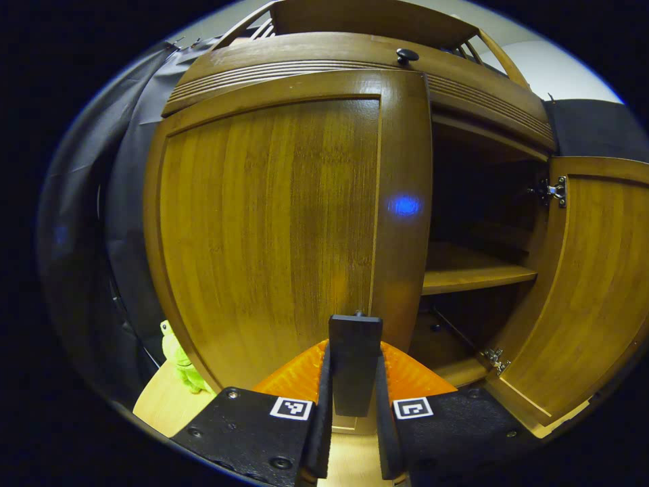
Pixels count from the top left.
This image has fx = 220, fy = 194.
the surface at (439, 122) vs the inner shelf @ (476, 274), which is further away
It would be the inner shelf @ (476, 274).
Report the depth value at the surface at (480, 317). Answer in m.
Close to 0.339 m.
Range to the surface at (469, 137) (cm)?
Its depth is about 17.6 cm.
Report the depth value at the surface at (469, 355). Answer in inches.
The surface at (469, 355) sits about 13.3 in away.
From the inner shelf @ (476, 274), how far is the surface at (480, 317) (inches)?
Straight line: 8.4 in.
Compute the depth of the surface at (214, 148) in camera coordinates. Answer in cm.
14.6 cm.
